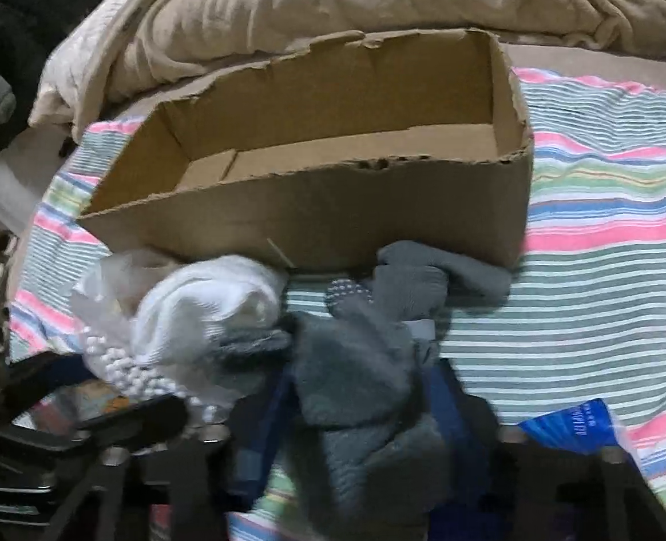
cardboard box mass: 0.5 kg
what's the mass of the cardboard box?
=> The cardboard box's mass is 0.5 kg.
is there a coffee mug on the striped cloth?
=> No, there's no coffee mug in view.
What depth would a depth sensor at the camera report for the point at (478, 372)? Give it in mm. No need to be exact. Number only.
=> 136
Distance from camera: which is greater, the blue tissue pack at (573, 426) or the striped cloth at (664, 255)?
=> striped cloth
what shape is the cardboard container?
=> Rectangular, open-topped box
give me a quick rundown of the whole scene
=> An open cardboard box sits on a multicolored striped cloth, with beige padded bedding behind it. In front are a bunched white fabric item and some dark grey fabric, with the grey cloth between the black and blue gripper fingers. A shiny blue packet is partly visible at the lower right.
